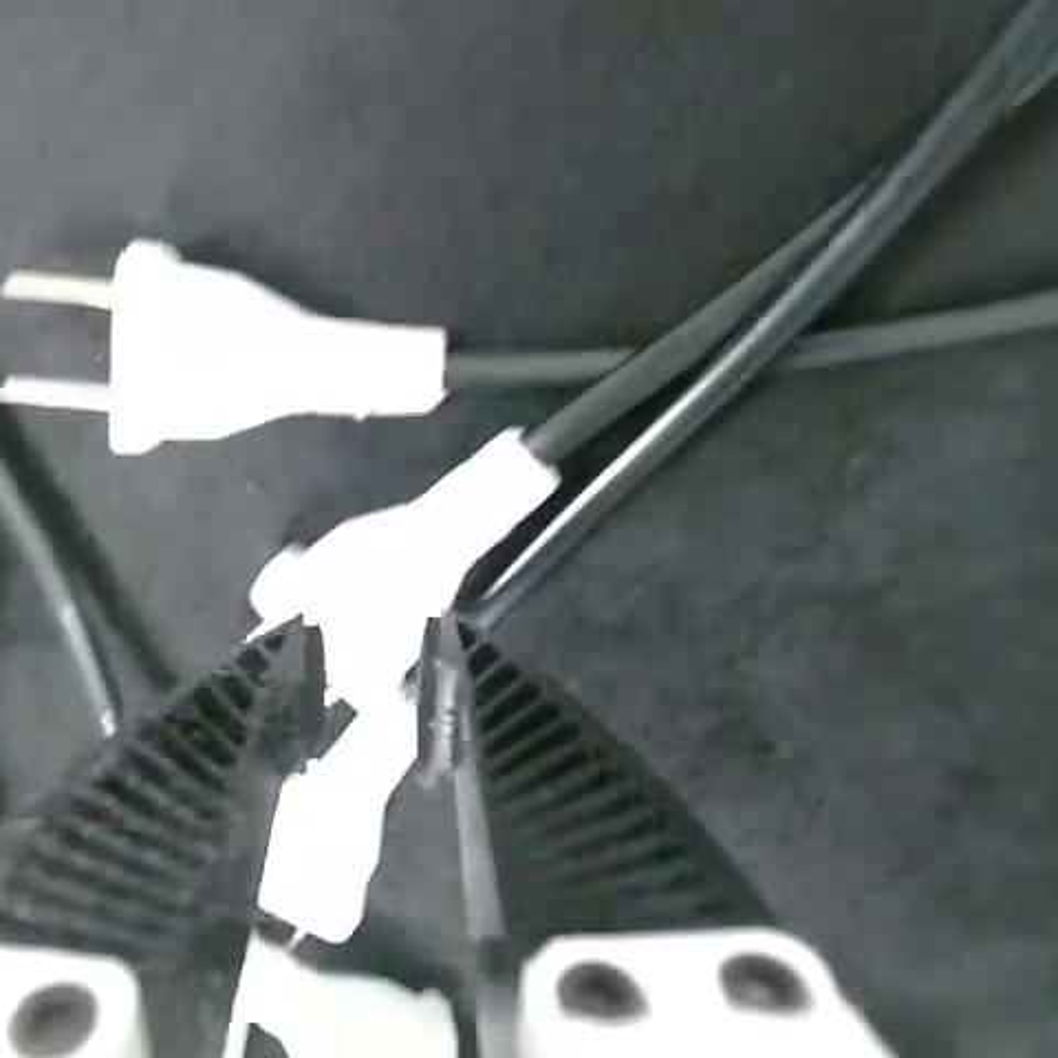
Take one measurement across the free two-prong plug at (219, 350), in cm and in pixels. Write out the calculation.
True size ≈ 2.2 cm
Edges: (207, 265), (231, 435)
Size in the image = √((231 - 207)² + (435 - 265)²) = 172 px
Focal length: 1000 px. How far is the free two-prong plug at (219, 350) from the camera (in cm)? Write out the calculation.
Distance = focal length × true size / size in the image = 1000 × 2.2 / 172 = 12.8 cm
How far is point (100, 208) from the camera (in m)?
0.125
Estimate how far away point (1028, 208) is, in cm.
10.6
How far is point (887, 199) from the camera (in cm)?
10.9
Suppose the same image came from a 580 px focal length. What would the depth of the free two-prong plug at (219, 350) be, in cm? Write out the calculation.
Distance = focal length × true size / size in the image = 580 × 2.2 / 172 = 7.4 cm
